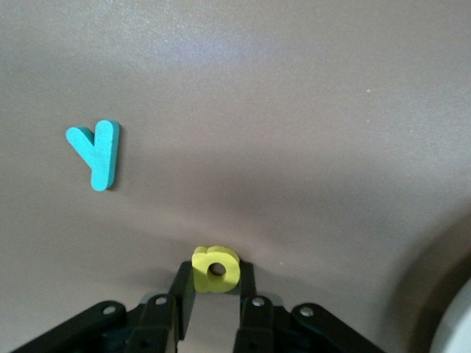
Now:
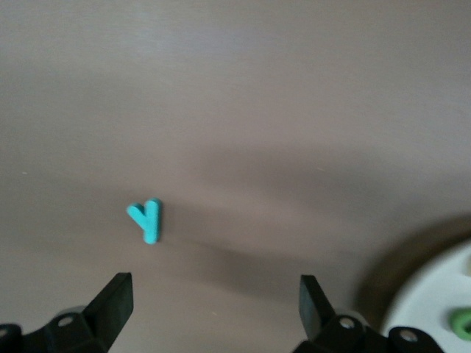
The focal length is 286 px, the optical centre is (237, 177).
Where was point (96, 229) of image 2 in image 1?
[19, 163]
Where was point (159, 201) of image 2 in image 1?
[117, 124]
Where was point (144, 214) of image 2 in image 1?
[93, 142]
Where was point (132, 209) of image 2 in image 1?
[76, 134]
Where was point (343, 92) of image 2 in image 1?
out of view
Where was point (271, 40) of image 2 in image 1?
out of view
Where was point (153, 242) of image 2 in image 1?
[104, 185]
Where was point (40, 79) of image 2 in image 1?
out of view
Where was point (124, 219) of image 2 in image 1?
[62, 149]
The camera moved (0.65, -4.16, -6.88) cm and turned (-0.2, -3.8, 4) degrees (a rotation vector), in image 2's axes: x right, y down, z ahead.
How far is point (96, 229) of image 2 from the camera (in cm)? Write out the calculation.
Same point in image 1: (19, 163)
Lens distortion: small
With the camera's turn undone = (19, 163) rotated by (0.2, 3.8, -4) degrees = (47, 177)
Disparity in y = 177 - 229 = -52 px
Pixels from centre = 177 - 177 = 0 px
Depth = (focal length * move down - pixels from centre * move ahead) / disparity = (286 * (-4.16) - 0 * (-6.88)) / (-52) = (-1189.76 - 0) / (-52) = -1189.76 / (-52) = 22.9 cm
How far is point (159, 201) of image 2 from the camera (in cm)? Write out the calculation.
Same point in image 1: (117, 124)
Lens distortion: small
With the camera's turn undone = (117, 124) rotated by (0.2, 3.8, -4) degrees = (135, 132)
Disparity in y = 132 - 201 = -69 px
Pixels from centre = 132 - 177 = -45 px
Depth = (focal length * move down - pixels from centre * move ahead) / disparity = (286 * (-4.16) - (-45) * (-6.88)) / (-69) = (-1189.76 - 309.6) / (-69) = -1499.36 / (-69) = 21.7 cm
